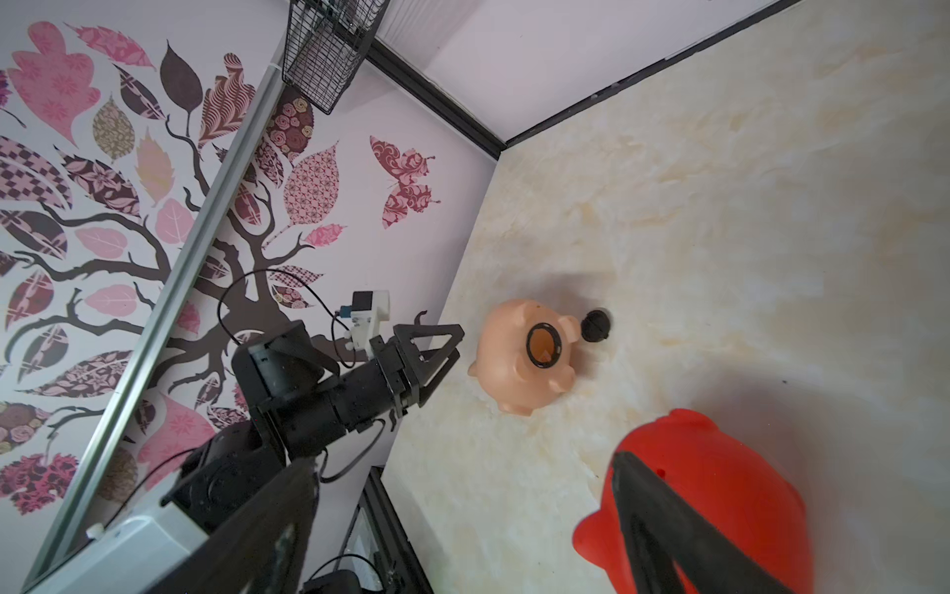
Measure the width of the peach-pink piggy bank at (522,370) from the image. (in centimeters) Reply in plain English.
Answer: Best guess: 10.6 centimetres.
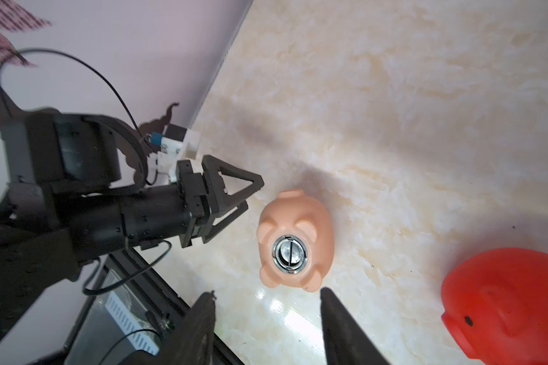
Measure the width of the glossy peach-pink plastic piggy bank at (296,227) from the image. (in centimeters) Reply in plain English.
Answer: Best guess: 9.4 centimetres.
